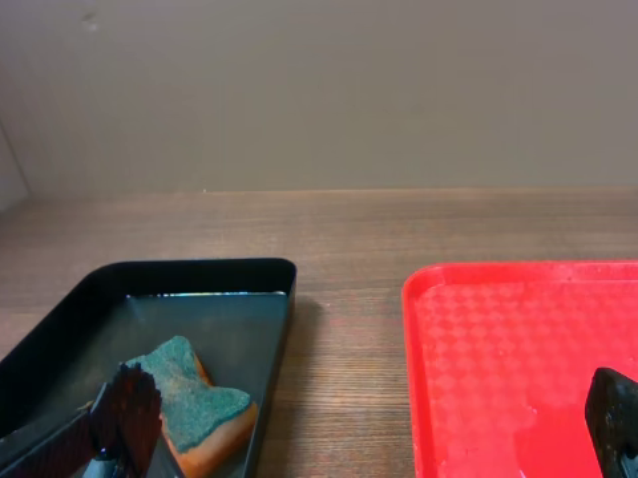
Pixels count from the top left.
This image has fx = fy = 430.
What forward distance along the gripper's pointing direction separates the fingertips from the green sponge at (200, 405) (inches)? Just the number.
4.5
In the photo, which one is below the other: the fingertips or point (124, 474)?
point (124, 474)
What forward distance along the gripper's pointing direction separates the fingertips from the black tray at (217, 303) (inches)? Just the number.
9.9
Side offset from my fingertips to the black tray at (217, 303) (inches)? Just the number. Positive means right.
-5.5
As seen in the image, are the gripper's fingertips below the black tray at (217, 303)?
yes
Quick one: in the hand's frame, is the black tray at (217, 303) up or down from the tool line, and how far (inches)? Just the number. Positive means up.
-5.9
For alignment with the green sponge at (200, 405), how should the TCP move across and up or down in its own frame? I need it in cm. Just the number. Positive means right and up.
[-10.2, -12.9]
